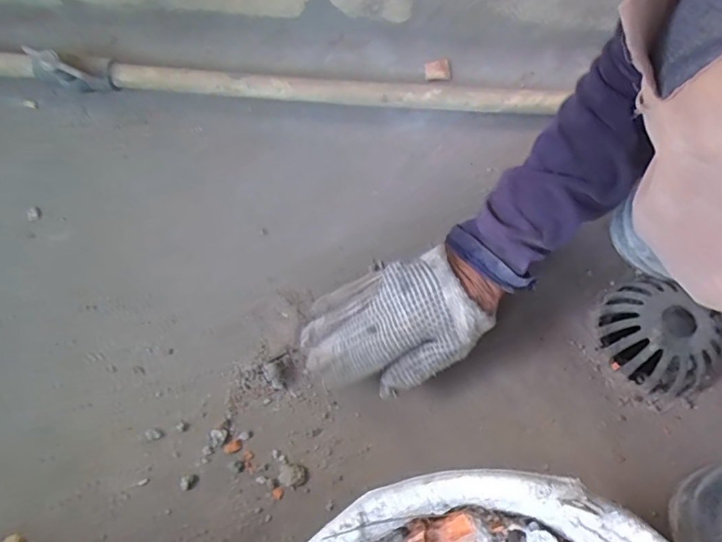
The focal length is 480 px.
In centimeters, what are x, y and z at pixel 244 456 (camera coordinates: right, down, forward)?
(-10.1, 16.0, 42.2)

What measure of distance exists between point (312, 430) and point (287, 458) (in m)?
0.032

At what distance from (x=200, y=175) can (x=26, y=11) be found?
0.954 feet

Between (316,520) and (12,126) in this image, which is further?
(12,126)

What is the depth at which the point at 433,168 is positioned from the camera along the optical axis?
53.2cm

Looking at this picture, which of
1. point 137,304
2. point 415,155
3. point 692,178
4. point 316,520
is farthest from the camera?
point 415,155

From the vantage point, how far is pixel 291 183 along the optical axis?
1.741ft

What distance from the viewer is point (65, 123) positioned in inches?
22.31

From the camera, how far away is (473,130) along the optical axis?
538 mm

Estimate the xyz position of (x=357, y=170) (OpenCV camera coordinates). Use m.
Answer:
(-0.004, -0.111, 0.533)

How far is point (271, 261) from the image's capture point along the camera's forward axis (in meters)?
0.494

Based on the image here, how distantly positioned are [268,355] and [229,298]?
7.4 centimetres

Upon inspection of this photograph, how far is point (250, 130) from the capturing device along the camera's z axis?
544 millimetres

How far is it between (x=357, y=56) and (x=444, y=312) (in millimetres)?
338

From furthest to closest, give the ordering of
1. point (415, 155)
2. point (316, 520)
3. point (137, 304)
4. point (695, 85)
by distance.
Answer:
point (415, 155), point (137, 304), point (316, 520), point (695, 85)

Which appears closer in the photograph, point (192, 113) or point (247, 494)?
point (247, 494)

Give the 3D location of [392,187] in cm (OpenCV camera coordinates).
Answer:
(3.5, -9.1, 52.5)

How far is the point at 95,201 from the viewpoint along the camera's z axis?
525 mm

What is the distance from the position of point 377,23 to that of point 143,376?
439 mm

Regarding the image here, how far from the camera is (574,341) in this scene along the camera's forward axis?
17.68 inches

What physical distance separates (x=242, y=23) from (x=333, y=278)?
12.54 inches

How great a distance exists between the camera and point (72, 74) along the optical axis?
0.512 metres
